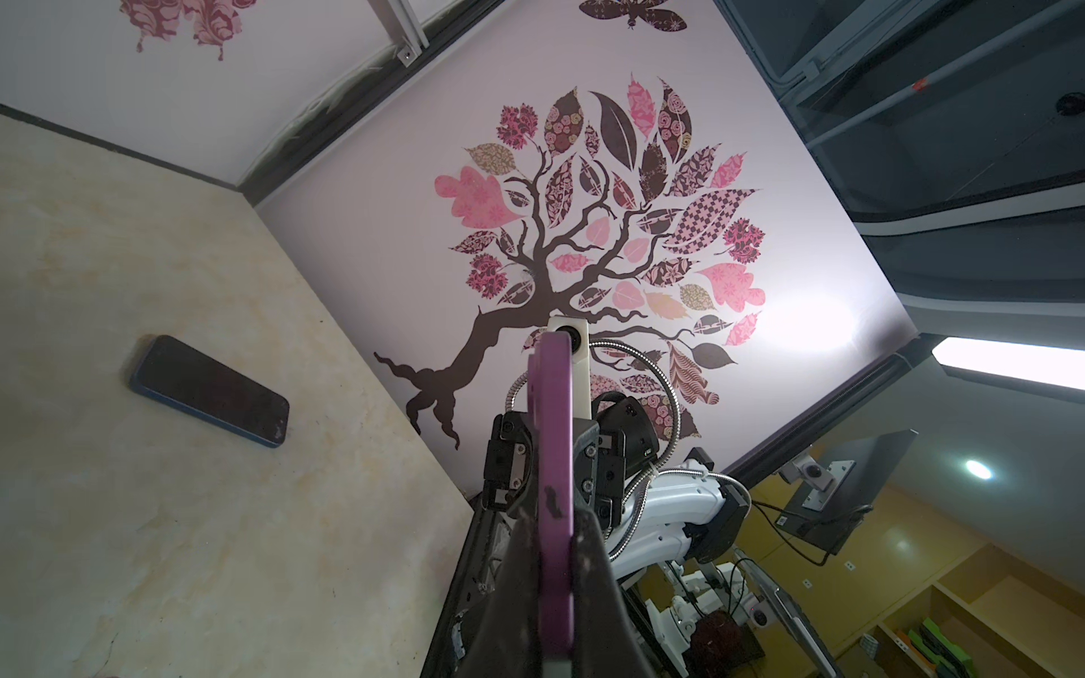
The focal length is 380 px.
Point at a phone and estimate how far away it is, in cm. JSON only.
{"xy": [182, 377], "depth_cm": 37.4}
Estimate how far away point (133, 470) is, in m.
0.303
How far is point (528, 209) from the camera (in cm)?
76.7
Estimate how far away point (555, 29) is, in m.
0.751
